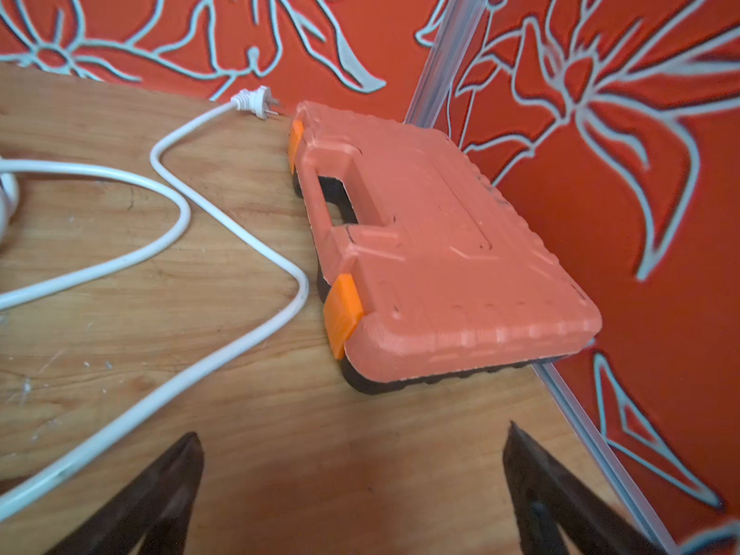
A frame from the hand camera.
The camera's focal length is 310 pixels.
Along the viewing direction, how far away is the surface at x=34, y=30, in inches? about 12.8 in
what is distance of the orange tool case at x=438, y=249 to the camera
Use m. about 0.209 m
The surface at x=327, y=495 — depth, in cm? about 15.0 cm
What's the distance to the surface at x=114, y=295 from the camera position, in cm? about 17.6 cm
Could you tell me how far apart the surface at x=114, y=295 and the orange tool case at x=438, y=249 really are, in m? about 0.201 m
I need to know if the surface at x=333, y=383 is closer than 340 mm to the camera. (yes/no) yes
